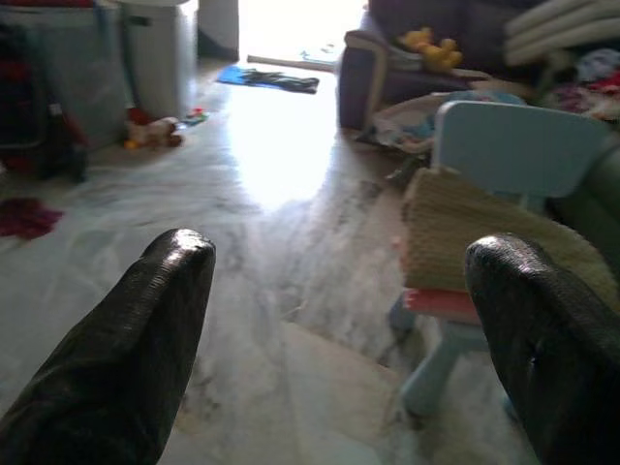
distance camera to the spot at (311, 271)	128.7 cm
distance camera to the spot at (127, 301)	6.7 cm
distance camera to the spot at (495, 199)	90.9 cm
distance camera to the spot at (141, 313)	6.6 cm
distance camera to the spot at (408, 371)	103.4 cm
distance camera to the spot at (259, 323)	110.5 cm
